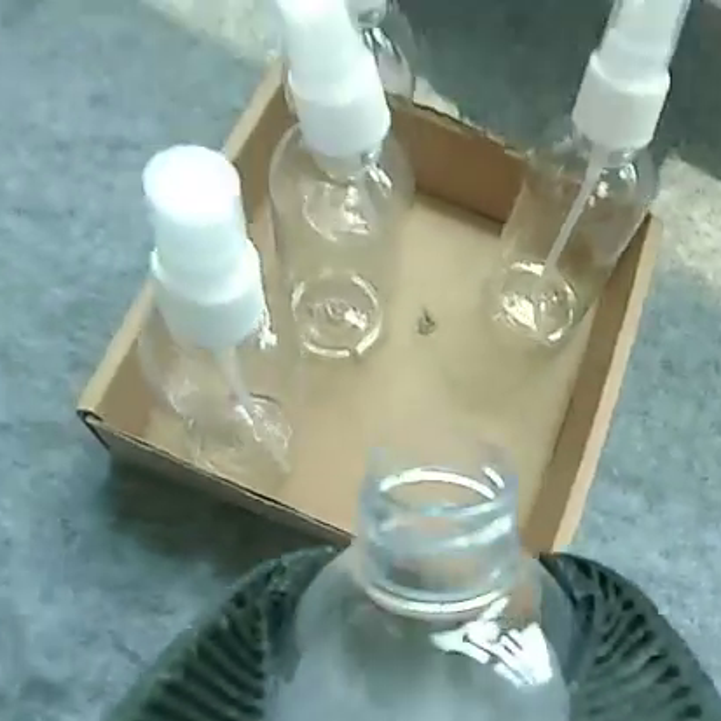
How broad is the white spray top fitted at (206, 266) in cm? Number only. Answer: 1.9
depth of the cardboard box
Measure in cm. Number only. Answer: 30.1
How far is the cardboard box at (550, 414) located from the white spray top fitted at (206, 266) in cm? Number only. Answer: 16.9
